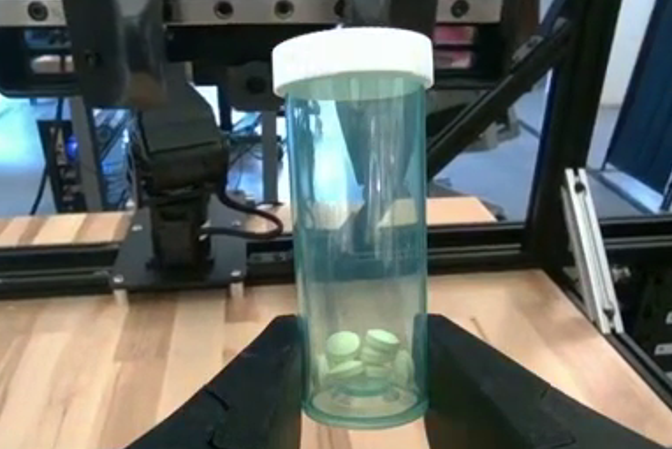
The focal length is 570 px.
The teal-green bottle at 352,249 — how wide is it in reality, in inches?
Measured across, the teal-green bottle at 352,249 comes to 0.9 in.
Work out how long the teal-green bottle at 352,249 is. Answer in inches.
In the real world, the longest dimension of the teal-green bottle at 352,249 is about 2.5 in.
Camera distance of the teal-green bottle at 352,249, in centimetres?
The teal-green bottle at 352,249 has a depth from the camera of 9.4 cm.
